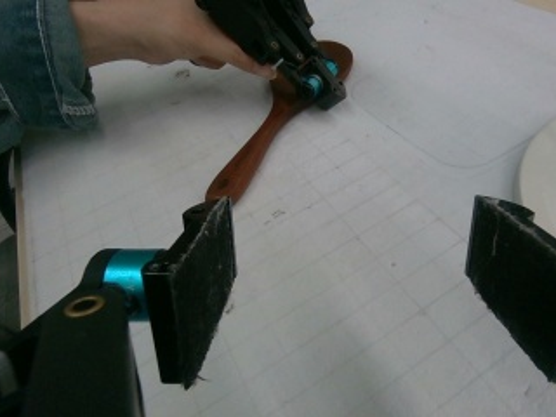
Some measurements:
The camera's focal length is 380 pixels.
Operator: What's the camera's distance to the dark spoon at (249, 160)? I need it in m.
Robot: The dark spoon at (249, 160) sits about 0.284 m away.
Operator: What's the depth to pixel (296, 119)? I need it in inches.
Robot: Approximately 12.5 in.
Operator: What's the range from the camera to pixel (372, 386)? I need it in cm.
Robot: It's about 17.2 cm away.
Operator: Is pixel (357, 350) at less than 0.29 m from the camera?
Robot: Yes
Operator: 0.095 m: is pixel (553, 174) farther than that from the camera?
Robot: Yes
